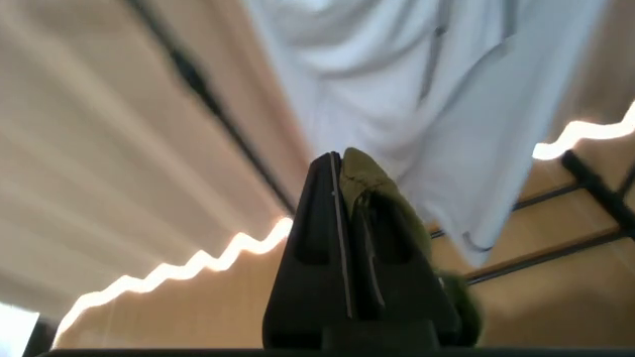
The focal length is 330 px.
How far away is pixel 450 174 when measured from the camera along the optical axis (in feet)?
1.733

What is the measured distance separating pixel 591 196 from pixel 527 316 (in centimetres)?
38.9

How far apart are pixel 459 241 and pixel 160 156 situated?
0.735 metres

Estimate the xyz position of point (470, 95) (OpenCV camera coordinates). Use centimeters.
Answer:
(17.6, -9.6, 37.7)

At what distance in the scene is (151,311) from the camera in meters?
1.267

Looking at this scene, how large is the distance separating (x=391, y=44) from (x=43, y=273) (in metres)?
1.376

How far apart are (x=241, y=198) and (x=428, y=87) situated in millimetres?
768

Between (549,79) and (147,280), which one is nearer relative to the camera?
(549,79)

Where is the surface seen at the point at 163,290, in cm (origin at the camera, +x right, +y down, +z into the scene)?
(-61.8, 45.1, 130.1)

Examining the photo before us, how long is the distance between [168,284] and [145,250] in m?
0.231

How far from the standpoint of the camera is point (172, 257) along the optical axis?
1.223 metres

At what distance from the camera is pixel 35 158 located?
0.766 m

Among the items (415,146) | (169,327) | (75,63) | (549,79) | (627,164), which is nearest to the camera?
(549,79)

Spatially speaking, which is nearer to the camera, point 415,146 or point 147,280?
point 415,146

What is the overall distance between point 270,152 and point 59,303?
1.140m

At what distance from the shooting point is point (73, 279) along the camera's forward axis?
1200 mm

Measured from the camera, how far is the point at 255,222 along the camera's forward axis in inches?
45.27

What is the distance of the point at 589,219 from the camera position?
2.865 feet

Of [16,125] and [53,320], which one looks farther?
[53,320]

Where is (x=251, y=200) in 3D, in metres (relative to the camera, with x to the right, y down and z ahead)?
(-0.210, 0.070, 1.049)

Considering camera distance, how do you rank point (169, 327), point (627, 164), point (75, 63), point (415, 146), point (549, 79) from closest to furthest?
point (549, 79) → point (415, 146) → point (75, 63) → point (627, 164) → point (169, 327)

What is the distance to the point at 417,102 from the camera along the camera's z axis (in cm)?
41.0

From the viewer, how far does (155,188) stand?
92.2 cm
